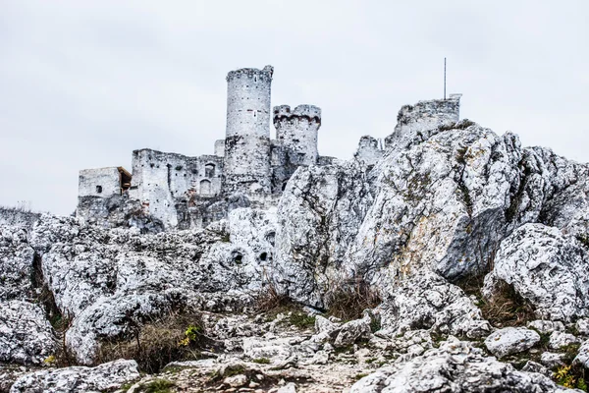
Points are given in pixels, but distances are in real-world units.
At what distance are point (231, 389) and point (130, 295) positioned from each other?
378cm

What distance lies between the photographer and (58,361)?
7.62m

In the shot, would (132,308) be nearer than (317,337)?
No

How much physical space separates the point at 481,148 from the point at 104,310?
16.8ft

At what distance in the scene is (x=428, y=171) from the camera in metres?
8.66

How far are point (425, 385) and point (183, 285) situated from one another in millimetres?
6731

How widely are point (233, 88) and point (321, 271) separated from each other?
27.2m

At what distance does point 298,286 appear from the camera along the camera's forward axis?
948cm

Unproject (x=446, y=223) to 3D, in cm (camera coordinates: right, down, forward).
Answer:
(183, 33, 796)

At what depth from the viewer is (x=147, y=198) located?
35.0 metres

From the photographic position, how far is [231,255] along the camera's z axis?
37.9ft

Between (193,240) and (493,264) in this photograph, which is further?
(193,240)

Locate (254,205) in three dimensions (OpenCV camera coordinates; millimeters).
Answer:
(-1808, 424, 30031)

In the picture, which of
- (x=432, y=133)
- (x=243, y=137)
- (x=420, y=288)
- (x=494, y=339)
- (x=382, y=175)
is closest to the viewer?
(x=494, y=339)

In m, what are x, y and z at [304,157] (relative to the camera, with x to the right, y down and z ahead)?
(0.59, -2.23, 38.03)

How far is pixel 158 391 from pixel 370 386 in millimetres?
1719

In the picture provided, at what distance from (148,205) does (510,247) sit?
97.5 ft

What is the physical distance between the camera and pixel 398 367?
4625mm

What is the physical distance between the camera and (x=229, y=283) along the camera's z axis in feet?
36.1

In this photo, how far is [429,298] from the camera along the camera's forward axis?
7.09 metres

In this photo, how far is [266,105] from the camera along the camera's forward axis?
3600cm

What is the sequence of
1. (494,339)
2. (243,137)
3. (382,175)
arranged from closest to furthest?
(494,339) → (382,175) → (243,137)

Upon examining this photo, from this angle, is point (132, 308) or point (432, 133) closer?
point (132, 308)
